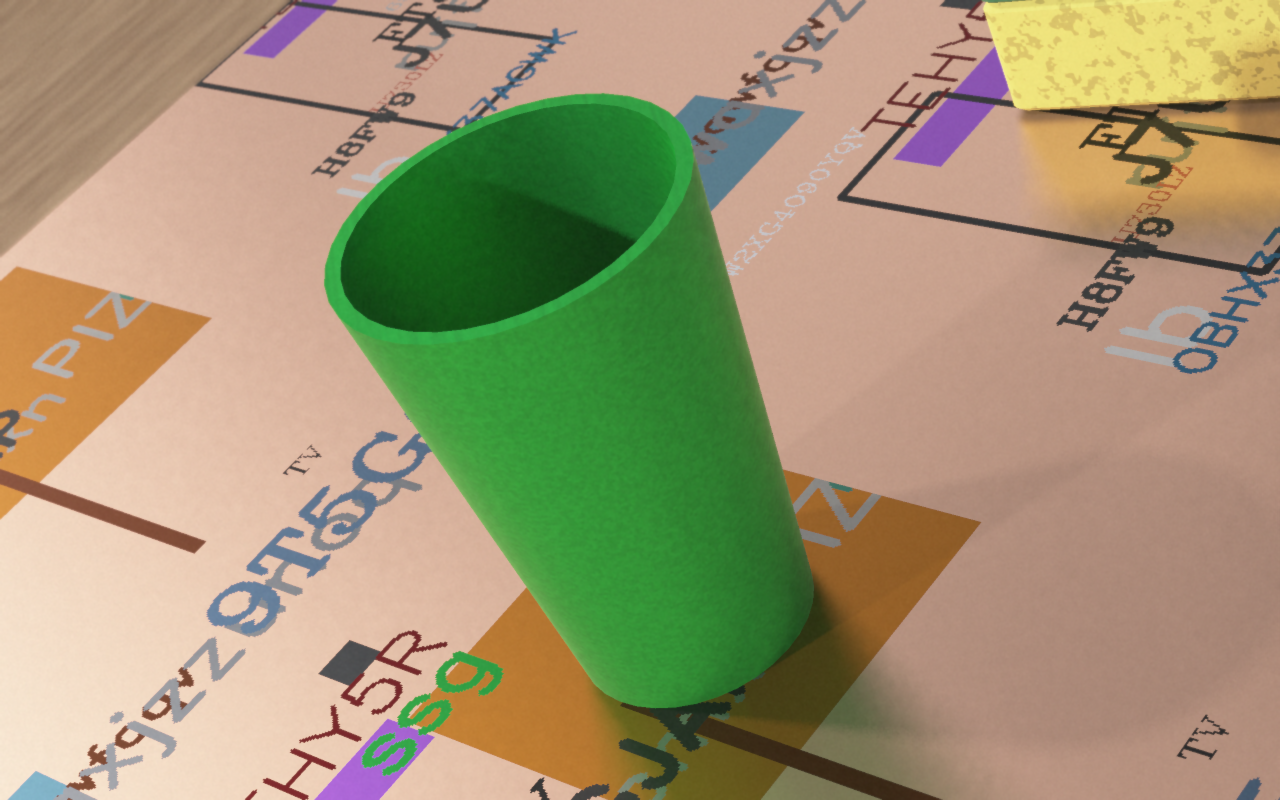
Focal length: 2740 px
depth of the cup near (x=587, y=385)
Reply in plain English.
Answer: Maybe 17.5 inches.
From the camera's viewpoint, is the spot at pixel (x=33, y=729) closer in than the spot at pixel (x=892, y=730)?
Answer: No
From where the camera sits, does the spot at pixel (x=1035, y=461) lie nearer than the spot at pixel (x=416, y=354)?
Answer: No
